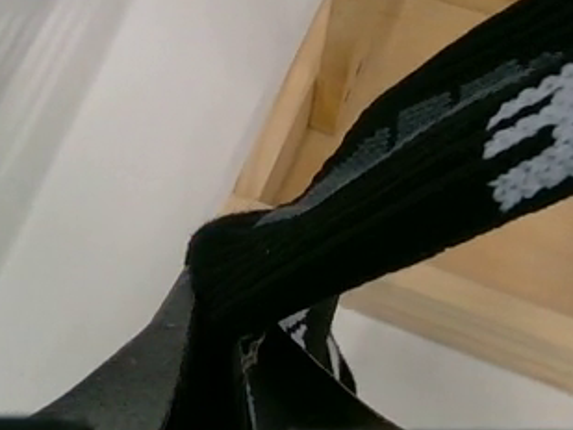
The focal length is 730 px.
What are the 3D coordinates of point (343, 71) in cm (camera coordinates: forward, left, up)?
(37.2, -2.9, 7.4)

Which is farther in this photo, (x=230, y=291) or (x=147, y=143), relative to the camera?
(x=147, y=143)

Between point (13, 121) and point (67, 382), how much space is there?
6.42 inches

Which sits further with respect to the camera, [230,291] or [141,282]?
[141,282]

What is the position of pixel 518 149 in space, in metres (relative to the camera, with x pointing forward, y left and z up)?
(0.074, -0.023, 0.007)

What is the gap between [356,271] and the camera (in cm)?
9.2

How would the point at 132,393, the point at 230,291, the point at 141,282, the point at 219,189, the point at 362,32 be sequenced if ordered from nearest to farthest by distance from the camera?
the point at 132,393
the point at 230,291
the point at 362,32
the point at 141,282
the point at 219,189

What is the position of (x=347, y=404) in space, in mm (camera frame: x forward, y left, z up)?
(83, -7, -21)

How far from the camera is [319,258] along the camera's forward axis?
96 mm

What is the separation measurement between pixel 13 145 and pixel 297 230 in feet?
1.156

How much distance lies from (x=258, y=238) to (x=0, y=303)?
0.978 ft

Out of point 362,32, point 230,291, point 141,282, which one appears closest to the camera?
point 230,291

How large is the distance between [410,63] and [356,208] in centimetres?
37.7

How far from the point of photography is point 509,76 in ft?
0.411

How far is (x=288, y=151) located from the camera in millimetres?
385

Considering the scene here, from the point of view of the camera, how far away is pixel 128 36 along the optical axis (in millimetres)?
456

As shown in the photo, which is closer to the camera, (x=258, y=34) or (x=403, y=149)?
(x=403, y=149)

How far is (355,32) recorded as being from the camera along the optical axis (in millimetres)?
344

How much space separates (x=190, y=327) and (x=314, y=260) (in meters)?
0.024

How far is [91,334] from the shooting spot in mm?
368

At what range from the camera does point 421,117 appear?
0.136 metres

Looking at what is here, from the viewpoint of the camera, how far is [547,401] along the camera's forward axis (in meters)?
0.369

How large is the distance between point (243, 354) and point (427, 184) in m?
0.035
